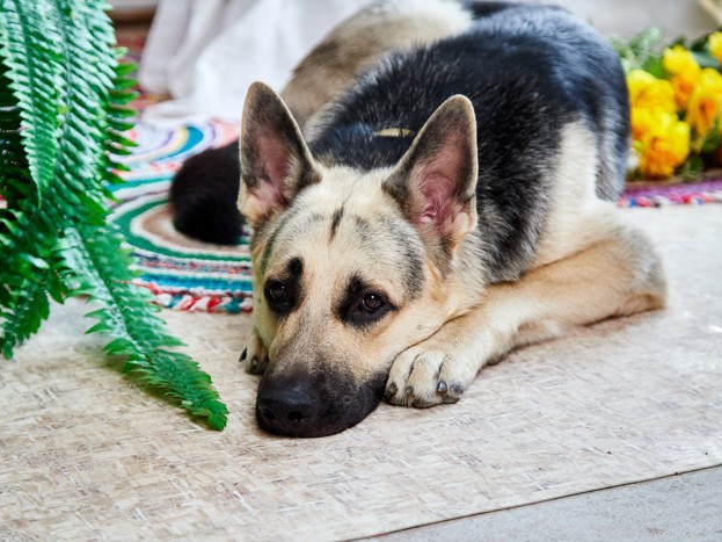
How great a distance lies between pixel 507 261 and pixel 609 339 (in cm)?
40

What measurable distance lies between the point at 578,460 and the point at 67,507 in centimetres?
111

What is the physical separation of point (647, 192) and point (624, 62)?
0.89 metres

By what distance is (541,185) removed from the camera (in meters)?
2.68

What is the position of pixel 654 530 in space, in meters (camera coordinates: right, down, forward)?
(0.57, 0.51, 1.77)

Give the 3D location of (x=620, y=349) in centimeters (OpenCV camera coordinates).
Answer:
(75, 23, 263)

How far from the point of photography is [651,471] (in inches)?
78.1

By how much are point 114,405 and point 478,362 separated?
0.95 metres

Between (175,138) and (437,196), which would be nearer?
(437,196)

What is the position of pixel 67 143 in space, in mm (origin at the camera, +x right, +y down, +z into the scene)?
(-751, -327, 2302)

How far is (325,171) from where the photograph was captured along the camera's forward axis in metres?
2.52

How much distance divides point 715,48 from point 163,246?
116 inches

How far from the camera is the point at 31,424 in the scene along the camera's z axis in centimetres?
218

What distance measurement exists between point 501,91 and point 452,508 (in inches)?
55.1

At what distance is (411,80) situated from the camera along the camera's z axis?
2865 millimetres

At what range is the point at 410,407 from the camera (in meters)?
2.28

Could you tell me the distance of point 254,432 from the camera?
2.16 meters

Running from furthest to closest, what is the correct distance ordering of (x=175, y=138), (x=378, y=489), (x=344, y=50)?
(x=175, y=138)
(x=344, y=50)
(x=378, y=489)

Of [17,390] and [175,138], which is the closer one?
[17,390]

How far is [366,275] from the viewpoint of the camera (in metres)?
2.23

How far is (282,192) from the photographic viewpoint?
2509mm

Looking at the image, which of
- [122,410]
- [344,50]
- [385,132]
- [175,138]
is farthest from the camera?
[175,138]

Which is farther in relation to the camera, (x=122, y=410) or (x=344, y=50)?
(x=344, y=50)
